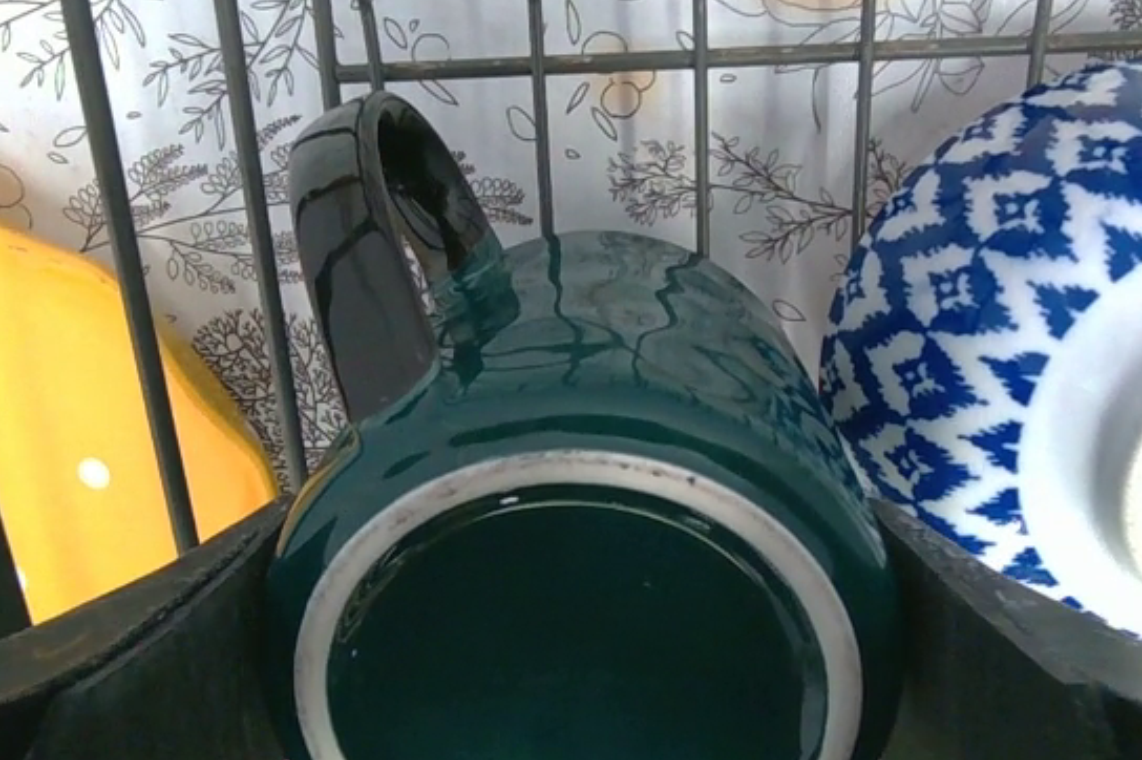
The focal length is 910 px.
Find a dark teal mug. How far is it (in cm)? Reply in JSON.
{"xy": [588, 521], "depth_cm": 9.8}
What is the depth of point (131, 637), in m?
0.09
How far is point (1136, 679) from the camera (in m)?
0.07
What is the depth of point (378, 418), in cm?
10.1
